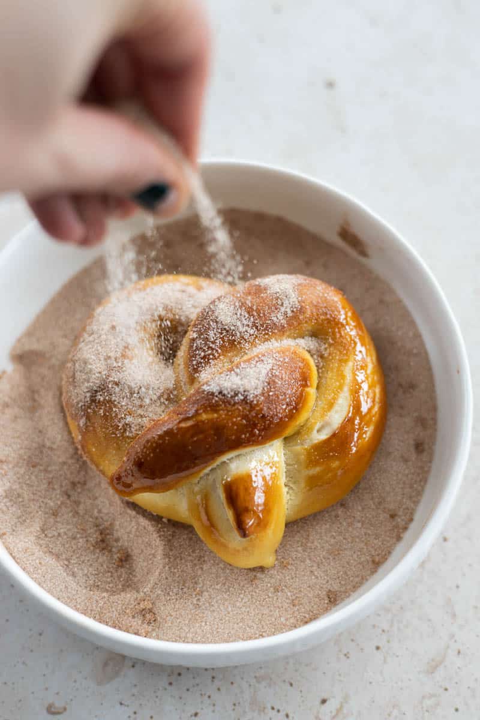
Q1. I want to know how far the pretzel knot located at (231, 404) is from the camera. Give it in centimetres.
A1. 31.3

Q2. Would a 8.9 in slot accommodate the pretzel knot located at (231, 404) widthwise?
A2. yes

